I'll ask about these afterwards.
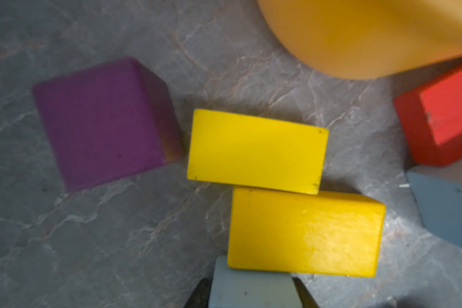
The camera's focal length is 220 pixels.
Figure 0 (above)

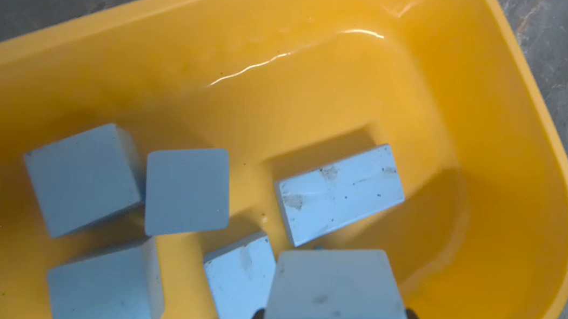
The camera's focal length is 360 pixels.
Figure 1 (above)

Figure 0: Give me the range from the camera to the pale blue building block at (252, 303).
~0.070m.

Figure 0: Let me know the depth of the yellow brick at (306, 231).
~0.083m.

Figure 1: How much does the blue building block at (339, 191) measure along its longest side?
~0.060m.

